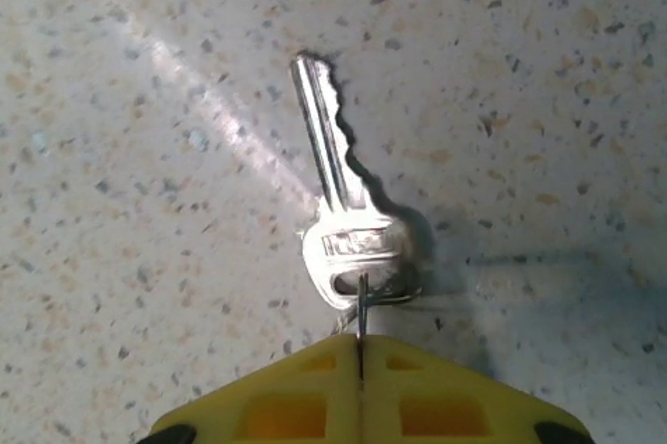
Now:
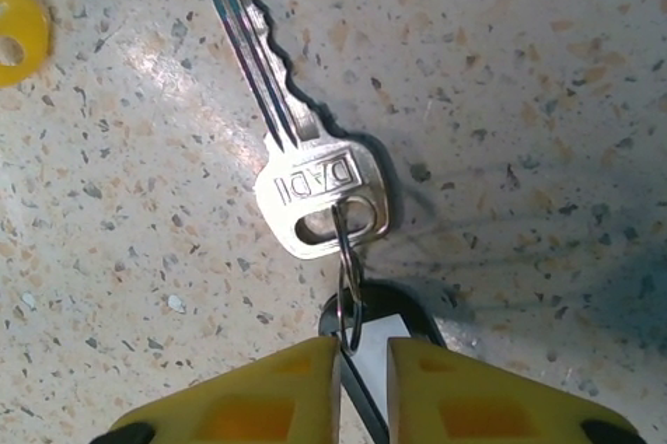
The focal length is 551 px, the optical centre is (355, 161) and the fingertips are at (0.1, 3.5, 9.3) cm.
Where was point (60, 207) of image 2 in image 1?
[82, 35]
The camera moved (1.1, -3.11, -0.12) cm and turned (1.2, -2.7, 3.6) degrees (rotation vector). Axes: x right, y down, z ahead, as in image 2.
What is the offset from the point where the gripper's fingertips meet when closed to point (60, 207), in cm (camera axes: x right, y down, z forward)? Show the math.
In image 1: (82, 35)
Lens distortion: small
Without the rotation = (82, 35) rotated by (-1.2, 2.7, -3.6) degrees = (108, 66)
Parallax in y = 66 - 207 = -141 px
Pixels from centre = 66 - 161 = -95 px
Depth = (focal length * move down - pixels from centre * move ahead) / parallax = (551 * (-3.11) - (-95) * (-0.12)) / (-141) = (-1713.61 - 11.4) / (-141) = -1725.01 / (-141) = 12.2 cm
Right of the camera = (x - centre x) * depth / focal length = (60 - 355) * 12.2 / 551 = -6.5 cm
Down from the camera = (y - centre y) * depth / focal length = (207 - 161) * 12.2 / 551 = 1.0 cm
From the fingertips = (right, down, depth) - fingertips = (-6.5, 1.0, 12.2) - (0.1, 3.5, 9.3) = (-6.6, -2.5, 2.9) cm
Would closing now pinch that exact spot? no
